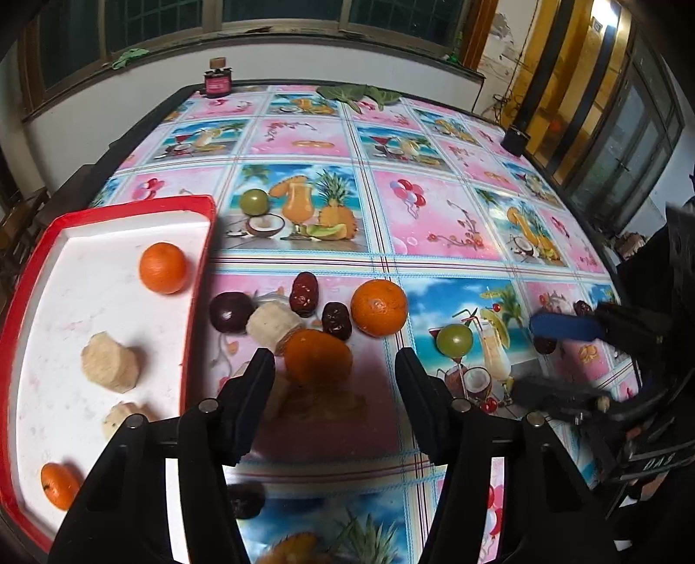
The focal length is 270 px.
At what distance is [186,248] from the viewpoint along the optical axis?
0.192m

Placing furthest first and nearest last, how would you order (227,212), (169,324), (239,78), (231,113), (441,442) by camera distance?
1. (239,78)
2. (231,113)
3. (227,212)
4. (169,324)
5. (441,442)

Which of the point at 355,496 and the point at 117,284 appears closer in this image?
the point at 355,496

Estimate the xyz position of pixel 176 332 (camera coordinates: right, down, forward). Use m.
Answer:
(-0.104, 0.032, 0.152)

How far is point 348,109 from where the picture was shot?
413mm

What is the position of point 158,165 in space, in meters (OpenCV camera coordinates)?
(-0.223, -0.152, 0.262)

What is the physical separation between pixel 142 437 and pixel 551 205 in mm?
576

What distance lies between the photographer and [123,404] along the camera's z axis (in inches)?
3.88

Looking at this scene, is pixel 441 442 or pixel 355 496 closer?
pixel 441 442

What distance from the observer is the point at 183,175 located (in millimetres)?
252

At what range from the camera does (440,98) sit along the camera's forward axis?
1.089 meters

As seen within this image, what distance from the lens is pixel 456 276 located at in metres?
0.216

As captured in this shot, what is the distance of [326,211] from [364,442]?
19.1cm

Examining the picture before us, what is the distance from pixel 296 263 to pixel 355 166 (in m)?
0.158

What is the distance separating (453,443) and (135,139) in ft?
1.732

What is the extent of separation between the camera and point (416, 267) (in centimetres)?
21.4

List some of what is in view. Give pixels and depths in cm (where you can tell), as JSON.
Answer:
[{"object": "green grape", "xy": [454, 341], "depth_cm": 16.1}, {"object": "orange", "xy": [318, 357], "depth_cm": 13.2}, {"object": "pale cut chunk", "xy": [274, 322], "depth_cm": 14.6}, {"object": "red tray", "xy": [198, 313]}]

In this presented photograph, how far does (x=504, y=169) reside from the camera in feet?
1.263
